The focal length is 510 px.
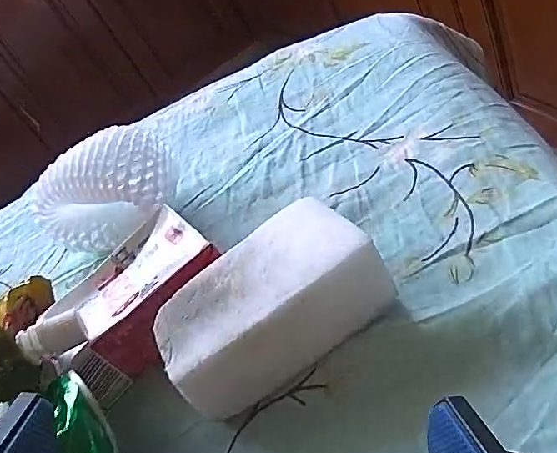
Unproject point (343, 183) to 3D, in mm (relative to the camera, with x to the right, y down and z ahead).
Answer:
(29, -20, 231)

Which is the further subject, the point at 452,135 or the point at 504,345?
the point at 452,135

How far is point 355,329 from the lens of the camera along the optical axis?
0.543ft

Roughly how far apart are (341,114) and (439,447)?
7.83 inches

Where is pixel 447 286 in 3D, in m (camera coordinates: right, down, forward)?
(0.058, 0.020, 0.169)

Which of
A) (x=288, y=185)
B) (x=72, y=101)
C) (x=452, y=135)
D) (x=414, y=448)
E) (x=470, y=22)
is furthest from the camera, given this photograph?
(x=72, y=101)

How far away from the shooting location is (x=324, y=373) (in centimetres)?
16.7

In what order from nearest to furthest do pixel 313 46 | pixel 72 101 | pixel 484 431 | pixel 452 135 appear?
1. pixel 484 431
2. pixel 452 135
3. pixel 313 46
4. pixel 72 101

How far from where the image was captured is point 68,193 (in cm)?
25.0

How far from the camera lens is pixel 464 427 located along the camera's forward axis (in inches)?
3.74

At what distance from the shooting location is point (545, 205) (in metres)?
0.169

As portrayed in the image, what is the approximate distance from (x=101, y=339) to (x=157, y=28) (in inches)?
52.49

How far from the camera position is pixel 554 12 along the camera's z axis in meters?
0.549

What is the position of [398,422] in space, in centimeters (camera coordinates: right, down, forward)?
(3.7, 5.8, 14.4)

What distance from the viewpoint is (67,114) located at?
132.9 centimetres

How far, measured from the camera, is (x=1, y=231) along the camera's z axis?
0.373 meters

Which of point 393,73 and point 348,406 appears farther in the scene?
point 393,73

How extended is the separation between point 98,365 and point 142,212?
0.079 m

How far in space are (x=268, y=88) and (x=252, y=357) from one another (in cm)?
21.6

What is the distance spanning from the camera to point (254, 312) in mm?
157

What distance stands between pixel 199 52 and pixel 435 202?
1369 mm

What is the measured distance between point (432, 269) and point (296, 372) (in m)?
0.060

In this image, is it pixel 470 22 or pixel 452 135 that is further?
pixel 470 22
